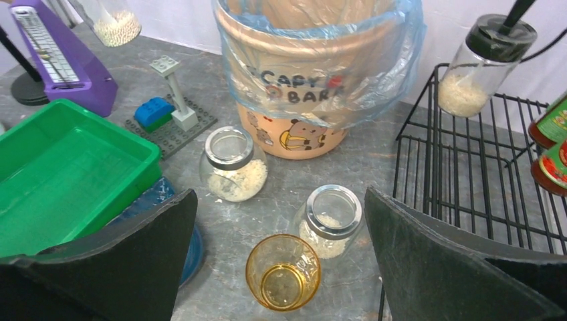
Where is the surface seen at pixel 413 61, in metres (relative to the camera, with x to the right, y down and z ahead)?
(0.162, -0.122, 0.354)

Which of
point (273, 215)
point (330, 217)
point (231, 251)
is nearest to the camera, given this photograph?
point (330, 217)

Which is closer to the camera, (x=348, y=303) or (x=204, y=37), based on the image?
(x=348, y=303)

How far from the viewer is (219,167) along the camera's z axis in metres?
0.391

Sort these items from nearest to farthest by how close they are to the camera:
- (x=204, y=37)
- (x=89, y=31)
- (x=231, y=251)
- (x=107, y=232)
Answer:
(x=107, y=232) → (x=231, y=251) → (x=204, y=37) → (x=89, y=31)

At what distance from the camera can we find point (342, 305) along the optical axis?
379 mm

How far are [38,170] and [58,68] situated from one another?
181 millimetres

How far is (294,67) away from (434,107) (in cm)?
19.4

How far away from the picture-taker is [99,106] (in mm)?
551

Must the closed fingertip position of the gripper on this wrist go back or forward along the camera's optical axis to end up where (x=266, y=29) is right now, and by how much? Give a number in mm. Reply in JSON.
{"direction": "forward", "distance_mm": 156}

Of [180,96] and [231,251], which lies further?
[180,96]

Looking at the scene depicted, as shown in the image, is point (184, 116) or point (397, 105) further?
point (397, 105)

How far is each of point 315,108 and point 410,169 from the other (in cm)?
23.7

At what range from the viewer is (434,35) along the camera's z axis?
1.635 feet

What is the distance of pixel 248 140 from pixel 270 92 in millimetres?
76

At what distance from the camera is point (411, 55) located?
33.8 cm

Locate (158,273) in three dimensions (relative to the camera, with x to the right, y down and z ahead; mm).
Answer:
(-45, 41, 104)

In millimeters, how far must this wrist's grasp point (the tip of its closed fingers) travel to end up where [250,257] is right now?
203

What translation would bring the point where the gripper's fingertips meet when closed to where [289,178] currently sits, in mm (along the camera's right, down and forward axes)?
(14, 12, 346)

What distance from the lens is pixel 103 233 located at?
3.53 inches

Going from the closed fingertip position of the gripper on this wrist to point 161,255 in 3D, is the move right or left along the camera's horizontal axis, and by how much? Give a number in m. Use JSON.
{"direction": "left", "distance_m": 0.043}

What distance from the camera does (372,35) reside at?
305mm

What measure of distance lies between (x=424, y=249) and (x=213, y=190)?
380 millimetres

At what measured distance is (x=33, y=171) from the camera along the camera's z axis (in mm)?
490

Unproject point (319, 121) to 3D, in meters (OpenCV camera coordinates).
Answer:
(0.049, -0.052, 0.380)

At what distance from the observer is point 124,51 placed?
27.50 inches

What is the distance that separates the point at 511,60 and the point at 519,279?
1.186ft
